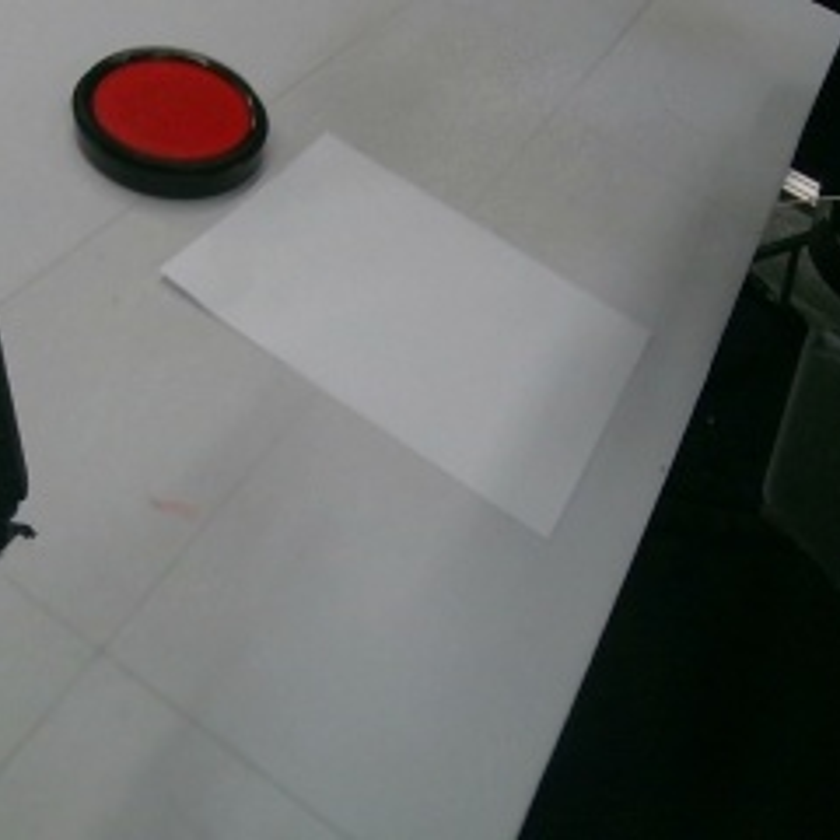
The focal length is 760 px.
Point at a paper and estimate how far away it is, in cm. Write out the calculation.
Location: (432, 327)
Edge pixels: (242, 206), (599, 435)
Size in pixels = sqrt((599 - 242)**2 + (435 - 206)**2) = 424 px
Physical size ~ 14.7 cm
Distance = focal length * physical size / size in pixels = 760 * 14.7 / 424 = 26.3 cm
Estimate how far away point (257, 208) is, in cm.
27.3
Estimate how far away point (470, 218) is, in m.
0.30
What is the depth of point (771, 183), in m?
0.36
